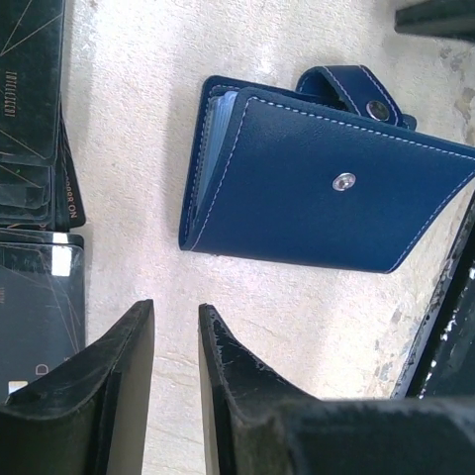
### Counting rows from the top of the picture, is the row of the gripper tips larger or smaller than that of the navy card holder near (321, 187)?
Larger

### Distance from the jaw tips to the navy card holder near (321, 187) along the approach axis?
0.043 metres

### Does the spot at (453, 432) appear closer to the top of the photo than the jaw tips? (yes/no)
No

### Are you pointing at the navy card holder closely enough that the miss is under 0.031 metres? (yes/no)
No

